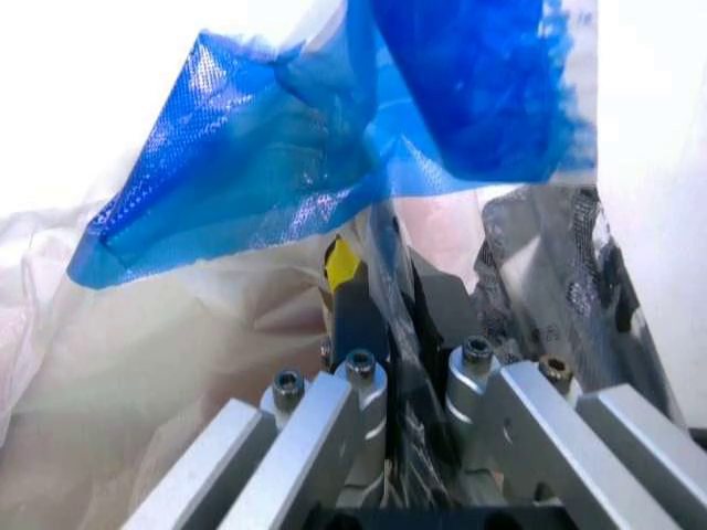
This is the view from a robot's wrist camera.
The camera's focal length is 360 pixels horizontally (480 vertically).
Seen from the camera, of the spot at column 649, row 69 and the spot at column 661, row 324 the further one is the spot at column 661, row 324.
Seen from the camera, of the spot at column 675, row 293 and the spot at column 598, row 44 the further one is the spot at column 675, row 293.
From where the picture was taken, the spot at column 657, row 169 is about 0.35 m away.
As the crow flies, the spot at column 661, row 324 to the spot at column 704, row 201 is 0.11 m.
